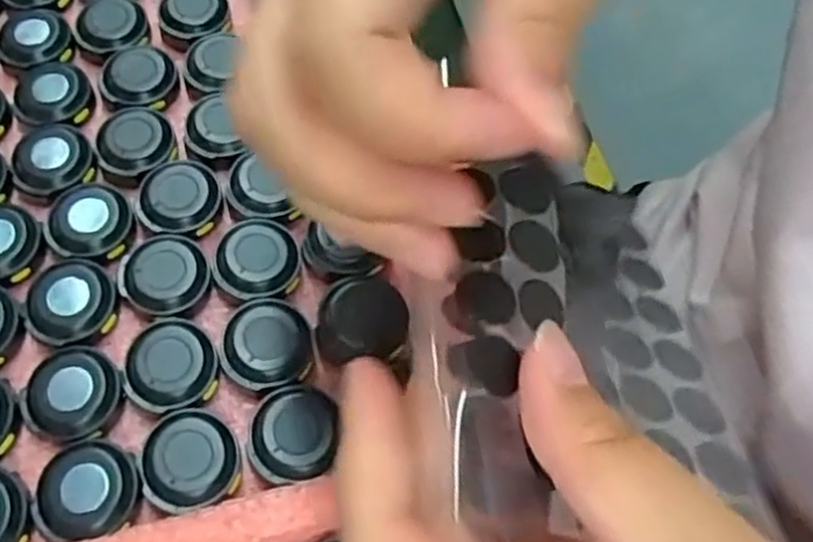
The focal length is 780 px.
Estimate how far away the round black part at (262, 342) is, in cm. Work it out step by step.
Opposite edges: (267, 300), (267, 393)
Real size ≈ 3.0 cm
Size in the image = 393 − 300 = 93 px
Depth = focal length × real size / size in the image = 780 × 3.0 / 93 = 25.2 cm
